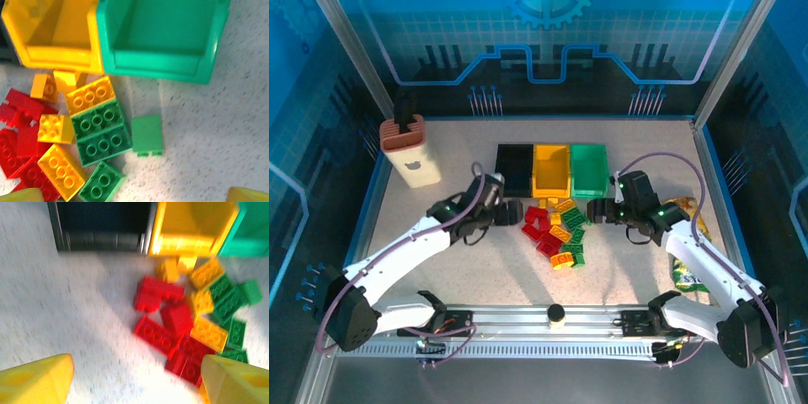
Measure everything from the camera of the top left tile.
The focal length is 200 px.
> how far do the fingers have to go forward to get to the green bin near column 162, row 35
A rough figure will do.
22 centimeters
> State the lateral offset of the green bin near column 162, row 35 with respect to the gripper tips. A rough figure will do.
right: 4 centimeters
